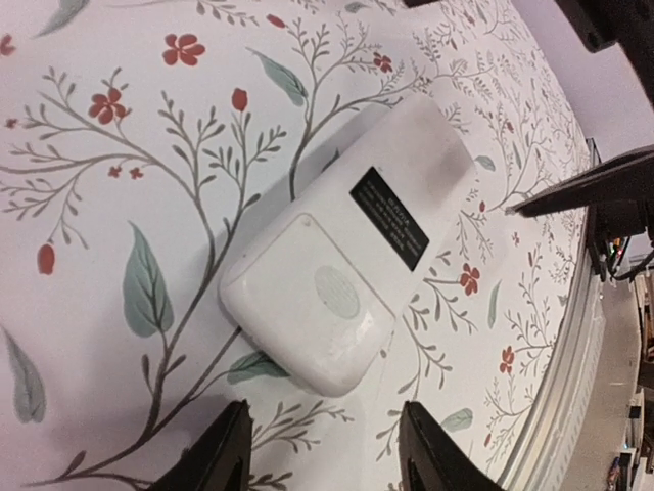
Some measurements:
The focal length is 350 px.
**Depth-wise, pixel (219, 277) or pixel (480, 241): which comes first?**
pixel (219, 277)

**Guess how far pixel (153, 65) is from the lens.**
3.9 inches

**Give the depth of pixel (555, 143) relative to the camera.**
12.7 inches

